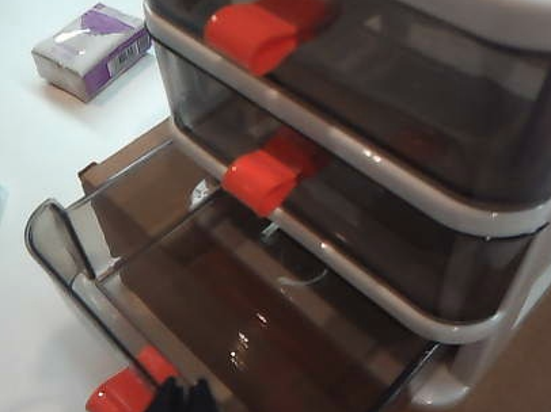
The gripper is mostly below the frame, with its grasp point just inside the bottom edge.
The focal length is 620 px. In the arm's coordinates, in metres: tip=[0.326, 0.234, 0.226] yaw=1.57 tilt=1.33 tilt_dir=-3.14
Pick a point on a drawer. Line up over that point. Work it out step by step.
Drawer: at (414, 45)
Spot straight below the gripper: below the picture
Error right in the picture ≈ 0.040 m
Error up in the picture ≈ 0.058 m
Picture right, in the arm's axes = (cos(yaw), sin(yaw)) = (cos(1.57), sin(1.57)) = (0.001, 1.000)
Picture up, in the arm's axes = (-sin(yaw), cos(yaw)) = (-1.000, 0.001)
Move = error right × picture right + error up × picture up = 0.040 × (0.001, 1.000) + 0.058 × (-1.000, 0.001) = (-0.058, 0.040) m
New position = tip + move = (0.326, 0.234) + (-0.058, 0.040) = (0.268, 0.274) m
Distance to move = √((-0.058)² + 0.040²) = 0.070 m
Lined up before the move (within 0.02 m)? 0.070 ≥ 0.02, so no
